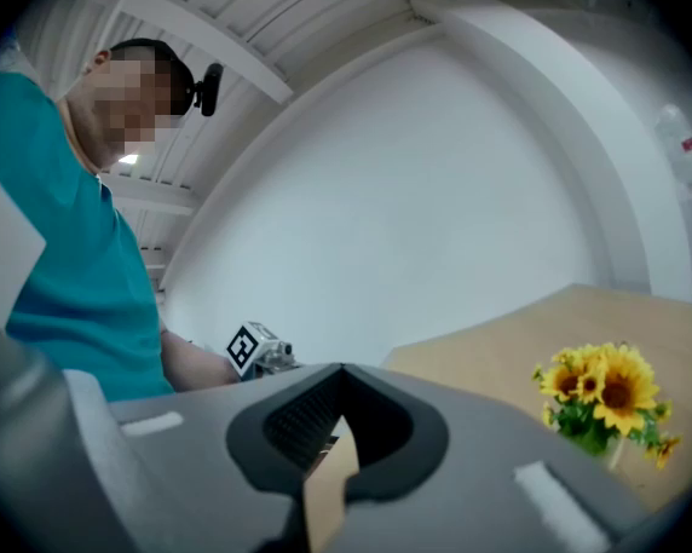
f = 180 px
Between the point at (476, 350) and the point at (467, 254), the one more in the foreground is the point at (476, 350).
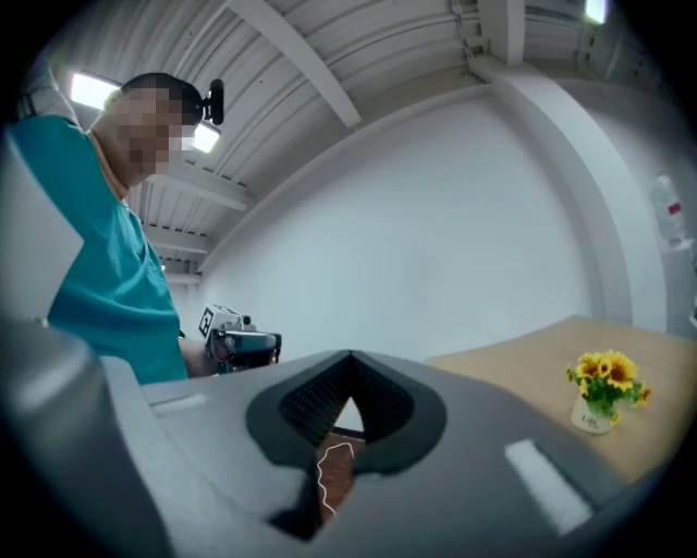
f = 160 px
Between the point at (269, 265) and the point at (373, 344), the one more in the foreground is the point at (373, 344).
